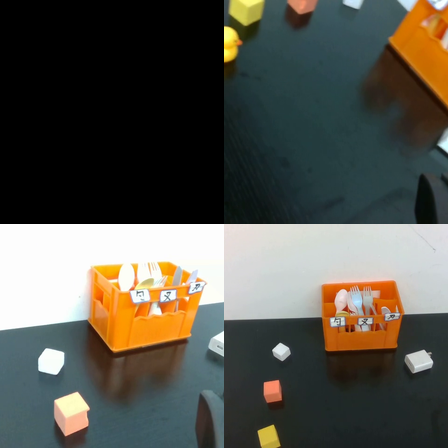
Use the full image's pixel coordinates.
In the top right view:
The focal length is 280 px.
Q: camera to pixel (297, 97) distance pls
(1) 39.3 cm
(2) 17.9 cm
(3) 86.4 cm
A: (1)
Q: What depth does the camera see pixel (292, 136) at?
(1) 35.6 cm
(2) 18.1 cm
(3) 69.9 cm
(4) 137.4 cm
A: (1)
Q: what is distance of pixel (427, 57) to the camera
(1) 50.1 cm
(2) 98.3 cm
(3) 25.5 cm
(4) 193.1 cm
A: (1)
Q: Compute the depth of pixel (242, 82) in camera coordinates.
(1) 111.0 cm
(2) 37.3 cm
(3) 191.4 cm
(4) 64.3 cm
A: (2)
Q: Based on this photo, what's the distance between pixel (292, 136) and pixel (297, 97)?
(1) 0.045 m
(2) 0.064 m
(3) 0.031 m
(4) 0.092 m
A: (2)
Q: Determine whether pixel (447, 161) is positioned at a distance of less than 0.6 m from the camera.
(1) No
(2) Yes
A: (2)
